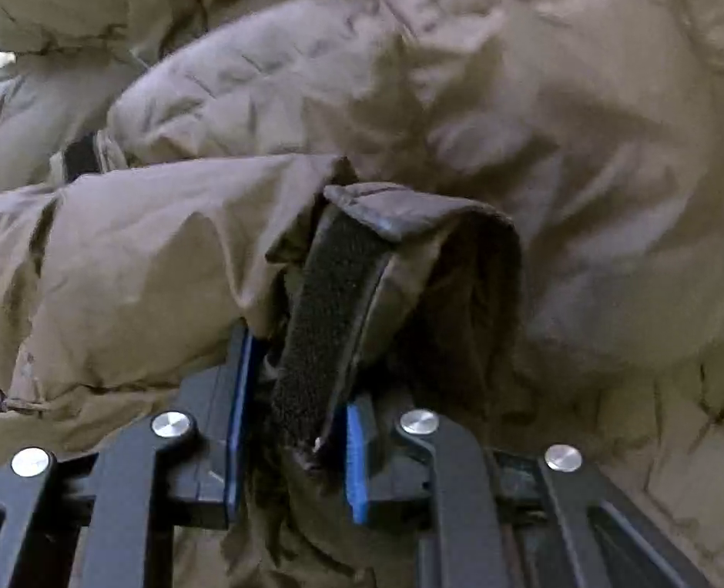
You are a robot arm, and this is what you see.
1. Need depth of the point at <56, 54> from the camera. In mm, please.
About 216 mm from the camera.
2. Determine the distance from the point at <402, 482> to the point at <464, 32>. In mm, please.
140 mm
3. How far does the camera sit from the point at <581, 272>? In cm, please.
14.1 cm, roughly.
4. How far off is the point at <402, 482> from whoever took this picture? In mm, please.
Looks like 74 mm.
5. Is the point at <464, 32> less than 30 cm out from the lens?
yes
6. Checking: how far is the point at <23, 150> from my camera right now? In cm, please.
Looks like 21.0 cm.
